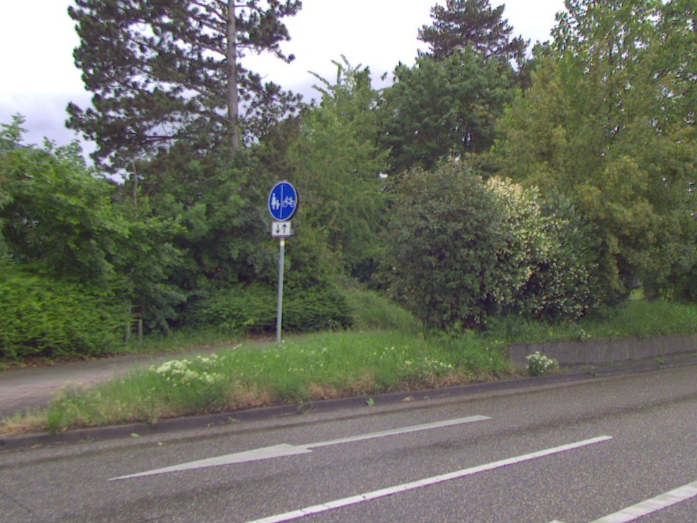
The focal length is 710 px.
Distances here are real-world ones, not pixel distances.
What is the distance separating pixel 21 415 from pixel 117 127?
16.2 meters

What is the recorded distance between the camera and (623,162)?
14.8 metres

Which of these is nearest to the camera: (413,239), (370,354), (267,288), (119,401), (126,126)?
(119,401)

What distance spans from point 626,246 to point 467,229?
4265mm

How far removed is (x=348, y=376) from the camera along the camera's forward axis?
32.8ft

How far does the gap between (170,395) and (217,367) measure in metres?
1.06

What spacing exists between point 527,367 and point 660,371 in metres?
3.27

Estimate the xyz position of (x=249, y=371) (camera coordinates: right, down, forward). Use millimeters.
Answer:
(-1284, 1379, 9279)

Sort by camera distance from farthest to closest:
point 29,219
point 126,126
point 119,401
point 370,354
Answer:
point 126,126 > point 29,219 > point 370,354 > point 119,401

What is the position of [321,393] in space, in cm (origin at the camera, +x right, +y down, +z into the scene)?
(-36, 171, 959)

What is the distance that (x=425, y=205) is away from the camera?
13197 millimetres

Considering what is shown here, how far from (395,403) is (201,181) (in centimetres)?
1188

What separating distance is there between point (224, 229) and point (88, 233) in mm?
5971

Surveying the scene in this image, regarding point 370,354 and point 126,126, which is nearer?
point 370,354

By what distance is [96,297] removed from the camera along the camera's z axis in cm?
1482

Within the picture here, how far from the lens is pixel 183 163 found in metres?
19.6

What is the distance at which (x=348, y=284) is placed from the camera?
26035mm

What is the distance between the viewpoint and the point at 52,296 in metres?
13.8

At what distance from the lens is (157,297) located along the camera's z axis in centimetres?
1757

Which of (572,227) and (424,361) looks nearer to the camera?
(424,361)

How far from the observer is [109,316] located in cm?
1513

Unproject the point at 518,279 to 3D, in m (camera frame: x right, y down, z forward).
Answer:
(3.21, 0.33, 13.37)

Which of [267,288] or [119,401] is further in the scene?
[267,288]
